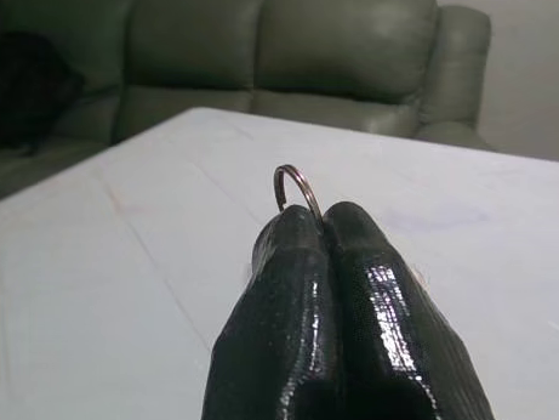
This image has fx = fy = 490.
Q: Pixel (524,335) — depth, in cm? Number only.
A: 33.5
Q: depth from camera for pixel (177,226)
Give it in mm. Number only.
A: 456
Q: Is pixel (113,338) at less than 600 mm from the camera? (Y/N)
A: Y.
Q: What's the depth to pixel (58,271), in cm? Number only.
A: 38.1
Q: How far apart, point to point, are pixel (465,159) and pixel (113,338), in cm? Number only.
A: 61.0
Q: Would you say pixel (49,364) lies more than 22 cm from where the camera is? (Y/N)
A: Y.
